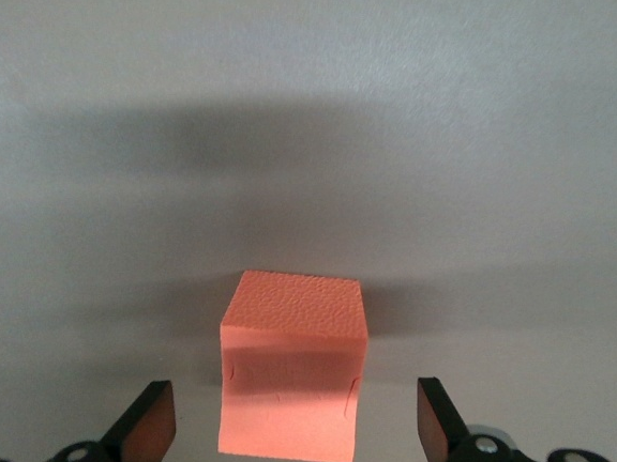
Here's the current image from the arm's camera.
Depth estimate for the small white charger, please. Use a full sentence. The camera can't see the small white charger from here.
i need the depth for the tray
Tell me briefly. No tray in view, so I can't say.
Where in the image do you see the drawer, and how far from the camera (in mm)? I don't see the drawer anywhere in the frame.
Point to an orange block. [291, 380]
